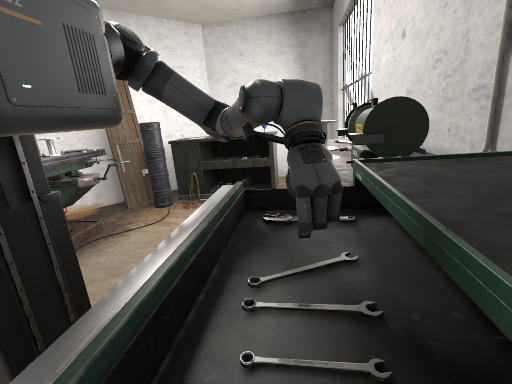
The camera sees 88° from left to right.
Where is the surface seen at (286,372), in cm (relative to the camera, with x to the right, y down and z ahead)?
(2.9, 17.2, 25.3)

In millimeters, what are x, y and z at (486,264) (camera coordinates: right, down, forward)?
(171, 54, 196)

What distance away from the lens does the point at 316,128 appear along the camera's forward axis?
1.294 ft

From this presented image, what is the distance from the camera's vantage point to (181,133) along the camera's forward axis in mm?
4586

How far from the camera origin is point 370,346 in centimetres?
27.4

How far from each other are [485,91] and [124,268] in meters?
2.43

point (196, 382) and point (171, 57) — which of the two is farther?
point (171, 57)

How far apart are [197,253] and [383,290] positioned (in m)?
0.26

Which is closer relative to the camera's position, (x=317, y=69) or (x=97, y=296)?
(x=97, y=296)

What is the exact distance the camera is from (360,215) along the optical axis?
2.021ft

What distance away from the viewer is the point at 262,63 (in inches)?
178.13

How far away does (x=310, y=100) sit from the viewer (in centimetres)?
41.1

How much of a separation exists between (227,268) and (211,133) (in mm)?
412

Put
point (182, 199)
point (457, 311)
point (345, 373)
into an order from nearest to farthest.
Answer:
point (345, 373)
point (457, 311)
point (182, 199)

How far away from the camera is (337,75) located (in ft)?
13.09

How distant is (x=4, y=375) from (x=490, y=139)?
4.464 feet

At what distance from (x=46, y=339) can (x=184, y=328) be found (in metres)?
0.48

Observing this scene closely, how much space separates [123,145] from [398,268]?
403.4cm

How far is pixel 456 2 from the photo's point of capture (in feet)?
3.28

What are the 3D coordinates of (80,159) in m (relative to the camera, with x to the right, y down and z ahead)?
(-1.778, -0.329, 2.686)

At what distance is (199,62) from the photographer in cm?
458.9

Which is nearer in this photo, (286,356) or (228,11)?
(286,356)

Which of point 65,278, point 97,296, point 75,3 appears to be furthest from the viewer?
point 97,296
